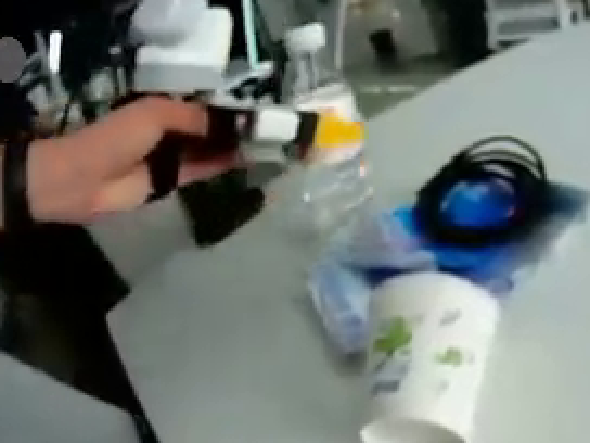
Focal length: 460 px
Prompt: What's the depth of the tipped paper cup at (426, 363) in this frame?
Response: around 195 mm

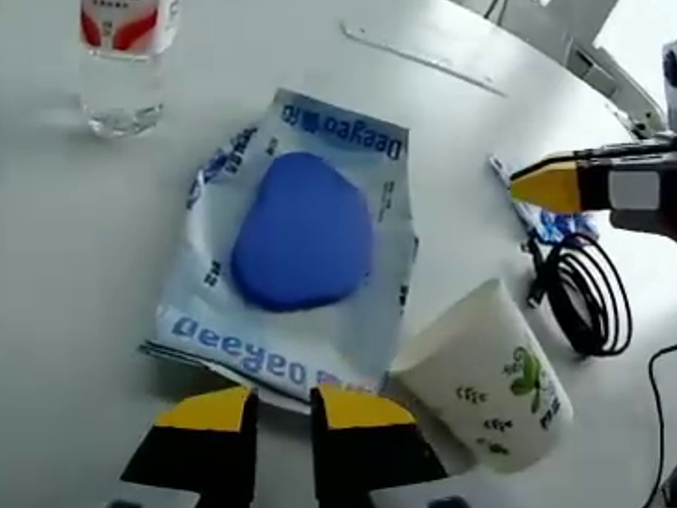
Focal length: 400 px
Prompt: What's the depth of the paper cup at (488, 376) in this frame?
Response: around 149 mm

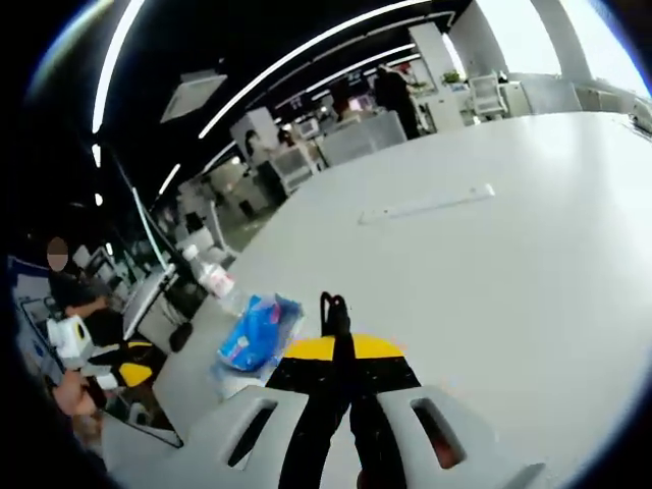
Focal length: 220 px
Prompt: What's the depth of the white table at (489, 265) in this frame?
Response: around 232 mm

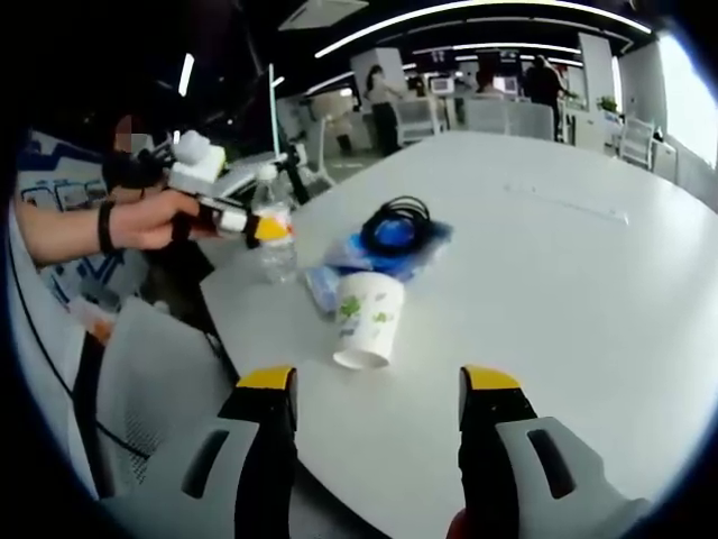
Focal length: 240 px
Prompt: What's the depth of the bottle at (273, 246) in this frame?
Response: around 320 mm

